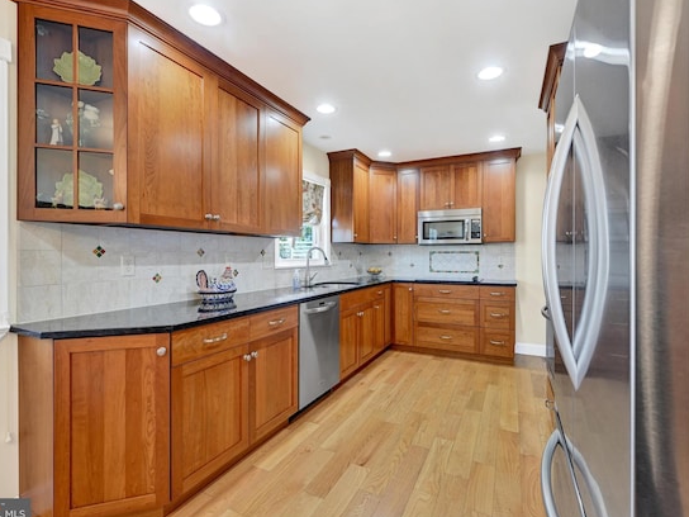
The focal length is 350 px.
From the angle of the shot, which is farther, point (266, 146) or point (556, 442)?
point (266, 146)

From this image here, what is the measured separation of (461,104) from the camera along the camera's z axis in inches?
108

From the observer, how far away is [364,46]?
1979 mm

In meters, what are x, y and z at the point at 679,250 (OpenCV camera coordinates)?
(0.44, -0.01, 0.45)

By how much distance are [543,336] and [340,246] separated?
2742 millimetres

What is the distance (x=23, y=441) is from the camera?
1.62 metres

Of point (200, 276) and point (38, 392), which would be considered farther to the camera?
point (200, 276)

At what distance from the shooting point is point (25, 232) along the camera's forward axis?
5.50ft

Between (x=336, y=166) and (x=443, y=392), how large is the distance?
2.78 m

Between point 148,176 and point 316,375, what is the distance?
1.85 m

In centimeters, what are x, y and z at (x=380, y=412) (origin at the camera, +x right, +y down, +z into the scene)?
(29, 121, 274)

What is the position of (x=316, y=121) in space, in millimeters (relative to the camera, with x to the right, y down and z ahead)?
(-260, -1260, 3174)

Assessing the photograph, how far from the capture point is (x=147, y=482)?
1.61 metres

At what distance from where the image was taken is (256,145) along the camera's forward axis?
2.55 metres

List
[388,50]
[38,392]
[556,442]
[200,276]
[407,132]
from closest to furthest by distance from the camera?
[556,442]
[38,392]
[388,50]
[200,276]
[407,132]

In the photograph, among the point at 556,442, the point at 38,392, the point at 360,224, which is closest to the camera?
the point at 556,442

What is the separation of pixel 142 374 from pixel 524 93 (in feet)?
9.83

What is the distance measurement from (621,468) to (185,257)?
244 centimetres

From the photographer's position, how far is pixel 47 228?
68.6 inches

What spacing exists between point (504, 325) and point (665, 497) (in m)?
3.66

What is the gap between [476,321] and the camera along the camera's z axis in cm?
397

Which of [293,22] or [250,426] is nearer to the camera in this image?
[293,22]

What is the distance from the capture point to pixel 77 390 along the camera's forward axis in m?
1.51
